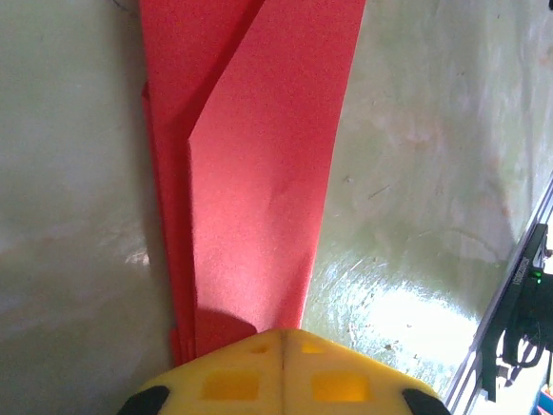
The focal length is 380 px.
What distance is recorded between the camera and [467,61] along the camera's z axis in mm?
179

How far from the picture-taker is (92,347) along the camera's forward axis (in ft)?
0.21

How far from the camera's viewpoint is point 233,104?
0.235ft

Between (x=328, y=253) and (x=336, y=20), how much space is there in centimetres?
6.3

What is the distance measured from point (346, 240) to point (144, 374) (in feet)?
0.23

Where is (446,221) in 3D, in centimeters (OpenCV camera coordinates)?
(8.5, 0.7, 18.6)

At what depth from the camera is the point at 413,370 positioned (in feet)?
0.59

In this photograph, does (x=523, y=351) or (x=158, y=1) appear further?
(x=523, y=351)

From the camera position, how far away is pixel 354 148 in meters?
0.11

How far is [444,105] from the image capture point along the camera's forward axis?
16.4 cm

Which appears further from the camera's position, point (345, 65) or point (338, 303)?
point (338, 303)

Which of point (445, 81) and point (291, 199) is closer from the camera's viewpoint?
point (291, 199)

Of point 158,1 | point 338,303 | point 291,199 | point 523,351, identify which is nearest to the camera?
point 158,1

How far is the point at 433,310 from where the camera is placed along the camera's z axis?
7.42 inches

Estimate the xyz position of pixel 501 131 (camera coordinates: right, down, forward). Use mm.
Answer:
(147, -50, 243)

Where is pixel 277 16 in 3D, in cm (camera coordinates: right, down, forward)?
(0.0, -3.9, 7.7)

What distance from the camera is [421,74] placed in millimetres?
143

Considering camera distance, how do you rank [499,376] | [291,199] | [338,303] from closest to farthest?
[291,199], [338,303], [499,376]

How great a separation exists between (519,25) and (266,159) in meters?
0.25

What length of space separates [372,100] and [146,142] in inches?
3.11

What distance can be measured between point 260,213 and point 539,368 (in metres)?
0.69

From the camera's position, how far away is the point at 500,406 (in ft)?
1.22
